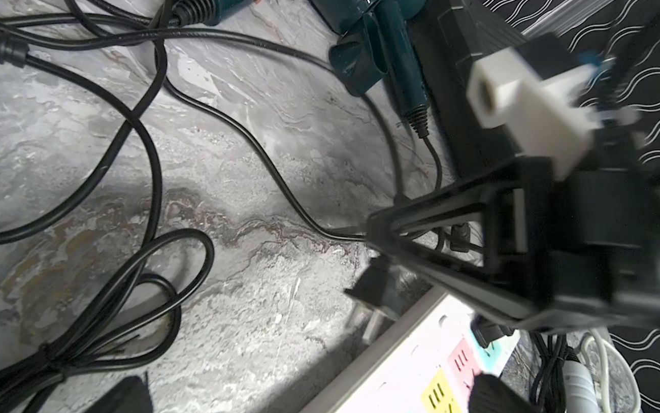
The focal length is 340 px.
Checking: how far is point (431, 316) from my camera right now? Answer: 25.8 cm
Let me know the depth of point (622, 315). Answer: 13.8 cm
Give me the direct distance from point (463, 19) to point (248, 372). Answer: 43.7 cm
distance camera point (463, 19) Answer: 42.6 cm
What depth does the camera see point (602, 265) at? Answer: 14.3 cm
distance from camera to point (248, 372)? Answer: 18.9 cm
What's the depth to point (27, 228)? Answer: 14.4 cm
